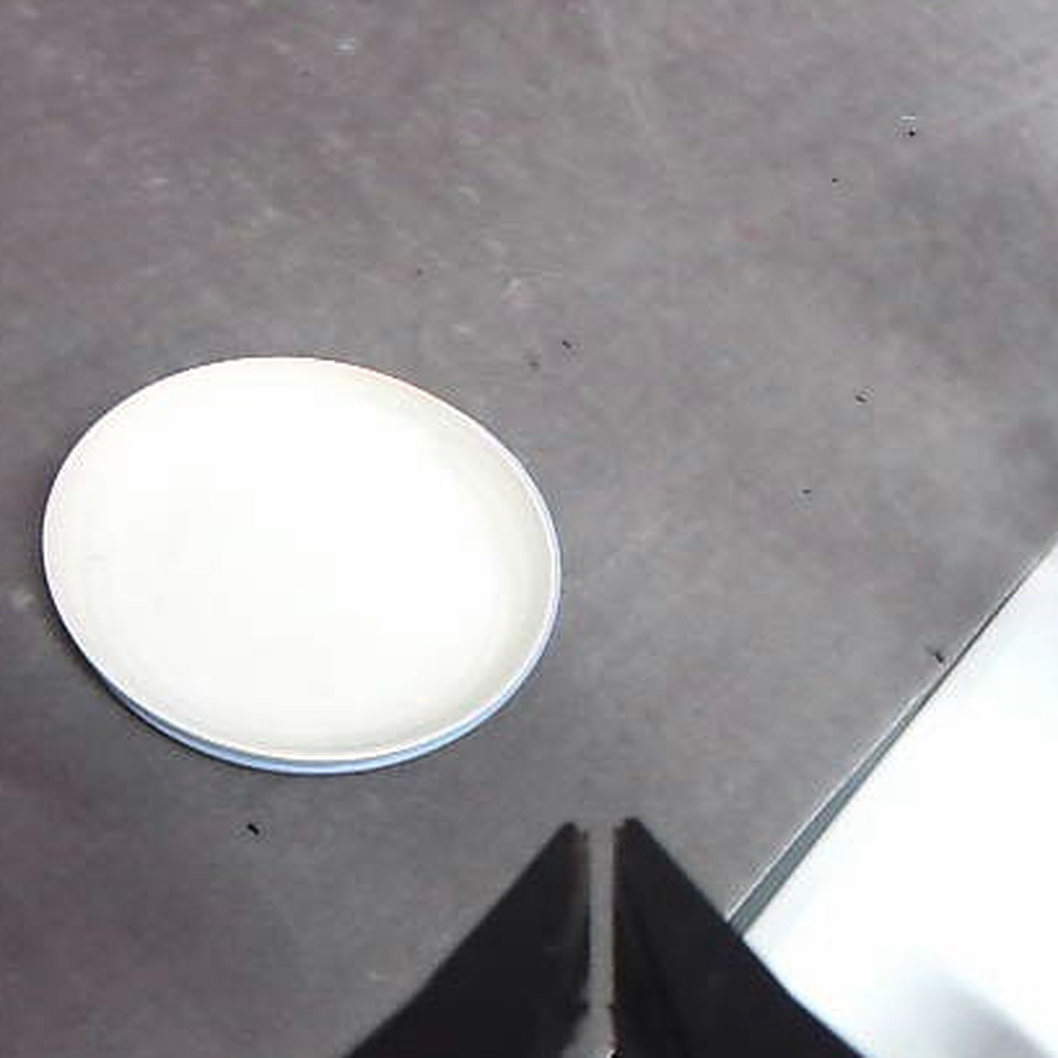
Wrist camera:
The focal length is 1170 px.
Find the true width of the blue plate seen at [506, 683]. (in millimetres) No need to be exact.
about 210 mm

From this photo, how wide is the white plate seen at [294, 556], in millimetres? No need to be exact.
about 209 mm

